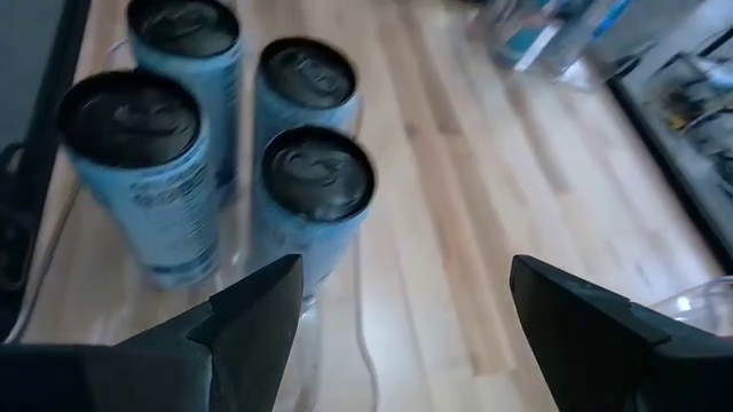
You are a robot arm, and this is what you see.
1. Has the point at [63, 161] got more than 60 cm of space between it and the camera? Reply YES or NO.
NO
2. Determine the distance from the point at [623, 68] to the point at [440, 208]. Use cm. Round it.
Approx. 48 cm
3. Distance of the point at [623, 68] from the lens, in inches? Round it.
Approx. 24 in
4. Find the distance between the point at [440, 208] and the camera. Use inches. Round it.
Approx. 15 in
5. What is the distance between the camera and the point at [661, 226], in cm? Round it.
Approx. 48 cm
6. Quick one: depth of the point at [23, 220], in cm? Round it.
Approx. 26 cm
